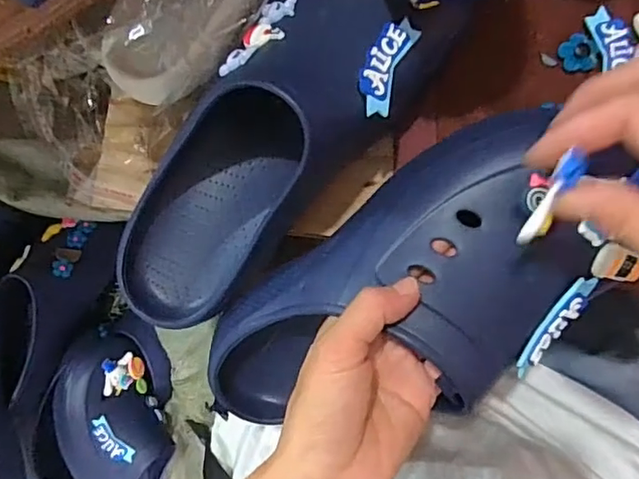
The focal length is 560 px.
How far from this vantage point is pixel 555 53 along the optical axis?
38.1 cm

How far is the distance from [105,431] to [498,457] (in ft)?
1.539

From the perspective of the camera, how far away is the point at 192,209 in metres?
0.379

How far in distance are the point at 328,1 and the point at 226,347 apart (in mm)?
226

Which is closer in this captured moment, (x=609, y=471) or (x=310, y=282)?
(x=310, y=282)

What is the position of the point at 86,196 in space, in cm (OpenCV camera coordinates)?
(-17.6, -3.3, 41.5)

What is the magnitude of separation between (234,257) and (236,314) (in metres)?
0.042

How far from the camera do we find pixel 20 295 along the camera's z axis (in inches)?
27.43

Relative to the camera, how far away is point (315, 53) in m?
0.355

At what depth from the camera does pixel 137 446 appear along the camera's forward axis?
2.229 ft

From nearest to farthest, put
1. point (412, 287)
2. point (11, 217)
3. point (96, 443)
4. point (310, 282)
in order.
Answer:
point (412, 287)
point (310, 282)
point (96, 443)
point (11, 217)

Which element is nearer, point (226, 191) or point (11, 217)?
point (226, 191)

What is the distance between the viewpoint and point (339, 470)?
255mm

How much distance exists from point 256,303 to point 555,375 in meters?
0.278

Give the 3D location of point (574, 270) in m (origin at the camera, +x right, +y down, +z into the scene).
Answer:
(0.135, 0.016, 0.300)

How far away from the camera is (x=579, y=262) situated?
30.0 centimetres

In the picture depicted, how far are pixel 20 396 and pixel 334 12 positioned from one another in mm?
602

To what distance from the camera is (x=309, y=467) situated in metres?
0.251

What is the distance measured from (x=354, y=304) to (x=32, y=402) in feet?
1.959

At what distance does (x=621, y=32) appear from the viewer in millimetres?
370

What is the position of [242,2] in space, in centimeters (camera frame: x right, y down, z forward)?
(-4.8, -14.6, 33.9)

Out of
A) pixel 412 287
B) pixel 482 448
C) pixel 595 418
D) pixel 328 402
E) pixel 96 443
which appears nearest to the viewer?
pixel 328 402

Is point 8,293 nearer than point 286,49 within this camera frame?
No
